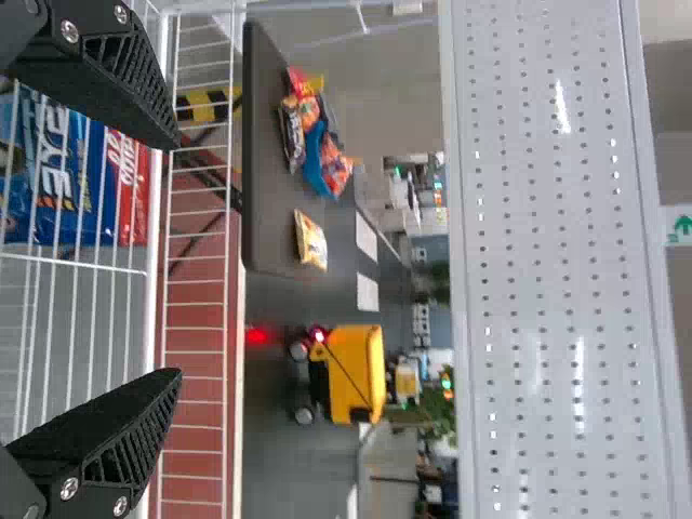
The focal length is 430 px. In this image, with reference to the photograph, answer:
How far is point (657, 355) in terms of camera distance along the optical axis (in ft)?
1.22

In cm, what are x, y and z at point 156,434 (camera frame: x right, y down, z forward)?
(-5.8, 5.3, 12.6)

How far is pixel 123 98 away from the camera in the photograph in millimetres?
118

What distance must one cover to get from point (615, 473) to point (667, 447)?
0.157 ft

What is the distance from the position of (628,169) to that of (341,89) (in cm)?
160.2

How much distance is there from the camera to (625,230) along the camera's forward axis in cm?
39.2

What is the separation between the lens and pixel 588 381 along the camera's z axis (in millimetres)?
382

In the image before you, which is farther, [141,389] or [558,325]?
[558,325]

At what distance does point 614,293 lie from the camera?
0.39m

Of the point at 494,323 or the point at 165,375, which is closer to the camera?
the point at 165,375

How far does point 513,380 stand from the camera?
39.6 cm

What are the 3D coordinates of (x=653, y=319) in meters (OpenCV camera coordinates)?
(0.270, 0.056, 0.377)

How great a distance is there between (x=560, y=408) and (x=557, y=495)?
0.08m

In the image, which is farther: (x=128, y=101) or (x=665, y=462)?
(x=665, y=462)

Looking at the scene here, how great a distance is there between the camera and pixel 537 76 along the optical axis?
1.399 feet

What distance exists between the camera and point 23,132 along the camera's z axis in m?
0.42

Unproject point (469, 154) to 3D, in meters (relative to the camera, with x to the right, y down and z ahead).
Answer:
(0.121, -0.105, 0.431)

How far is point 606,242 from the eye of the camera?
394 millimetres

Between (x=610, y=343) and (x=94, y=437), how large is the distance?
0.41 meters

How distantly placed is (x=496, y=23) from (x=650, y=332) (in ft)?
1.11

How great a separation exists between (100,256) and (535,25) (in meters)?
0.53
